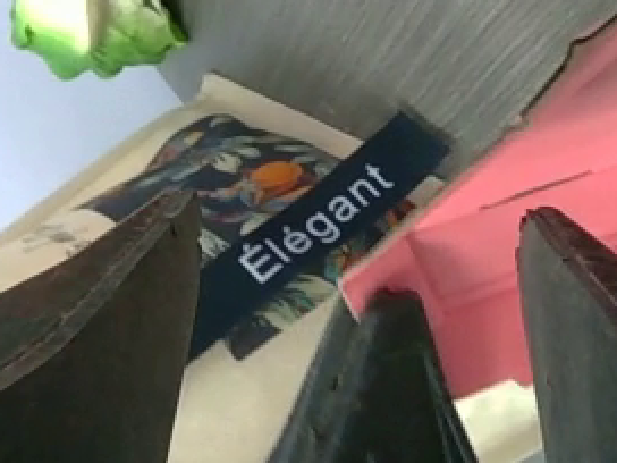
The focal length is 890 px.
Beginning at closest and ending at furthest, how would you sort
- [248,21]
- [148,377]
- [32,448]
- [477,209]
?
[32,448]
[148,377]
[477,209]
[248,21]

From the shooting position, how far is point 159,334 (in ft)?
0.412

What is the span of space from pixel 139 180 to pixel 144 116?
303 mm

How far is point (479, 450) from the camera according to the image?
19.99 inches

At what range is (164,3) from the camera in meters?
0.656

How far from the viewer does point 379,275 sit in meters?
0.209

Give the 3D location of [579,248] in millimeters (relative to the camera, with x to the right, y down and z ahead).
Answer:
(37, 2, 119)

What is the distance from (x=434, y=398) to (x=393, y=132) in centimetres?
26.0

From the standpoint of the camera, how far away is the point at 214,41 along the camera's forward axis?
62.6cm

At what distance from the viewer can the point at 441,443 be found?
0.217m

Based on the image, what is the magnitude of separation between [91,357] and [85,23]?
1.709ft

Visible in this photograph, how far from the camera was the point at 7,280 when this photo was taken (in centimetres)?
45.5

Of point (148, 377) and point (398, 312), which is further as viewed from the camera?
point (398, 312)

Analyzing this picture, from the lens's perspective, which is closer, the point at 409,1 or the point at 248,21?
the point at 409,1

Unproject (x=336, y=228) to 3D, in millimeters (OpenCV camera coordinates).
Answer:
(14, -3, 435)

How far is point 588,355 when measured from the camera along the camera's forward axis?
0.333 ft

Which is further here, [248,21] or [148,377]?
[248,21]

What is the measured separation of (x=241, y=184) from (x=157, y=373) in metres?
0.382

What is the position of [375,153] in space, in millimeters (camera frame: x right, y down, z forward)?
(35, -41, 454)

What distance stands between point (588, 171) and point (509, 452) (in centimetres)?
33.8

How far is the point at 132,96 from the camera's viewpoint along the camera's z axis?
2.725ft

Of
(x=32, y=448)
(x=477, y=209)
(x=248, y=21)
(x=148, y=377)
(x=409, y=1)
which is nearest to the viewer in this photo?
(x=32, y=448)

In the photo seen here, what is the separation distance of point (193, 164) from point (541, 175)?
1.158 feet
